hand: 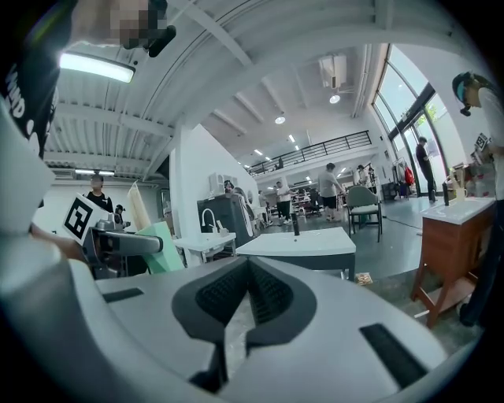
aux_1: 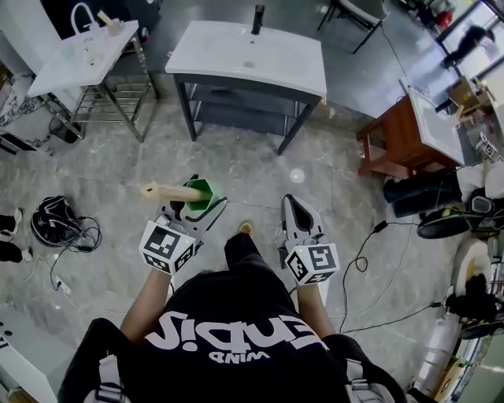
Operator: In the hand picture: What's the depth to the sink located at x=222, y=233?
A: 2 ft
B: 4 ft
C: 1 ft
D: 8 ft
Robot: B: 4 ft
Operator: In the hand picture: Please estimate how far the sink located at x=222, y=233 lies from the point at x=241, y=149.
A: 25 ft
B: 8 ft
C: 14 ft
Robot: A: 25 ft
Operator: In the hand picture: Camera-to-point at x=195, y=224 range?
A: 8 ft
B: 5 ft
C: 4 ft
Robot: B: 5 ft
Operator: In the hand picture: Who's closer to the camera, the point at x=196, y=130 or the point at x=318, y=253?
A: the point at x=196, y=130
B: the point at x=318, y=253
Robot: B: the point at x=318, y=253
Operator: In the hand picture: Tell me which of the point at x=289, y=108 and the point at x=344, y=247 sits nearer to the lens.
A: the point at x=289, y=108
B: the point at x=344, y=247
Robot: B: the point at x=344, y=247
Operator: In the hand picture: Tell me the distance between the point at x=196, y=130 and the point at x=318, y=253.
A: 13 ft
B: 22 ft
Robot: A: 13 ft
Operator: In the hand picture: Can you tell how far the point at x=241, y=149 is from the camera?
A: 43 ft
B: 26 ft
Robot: B: 26 ft
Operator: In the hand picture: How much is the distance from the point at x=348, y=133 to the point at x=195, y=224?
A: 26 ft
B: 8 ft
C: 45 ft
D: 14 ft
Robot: A: 26 ft
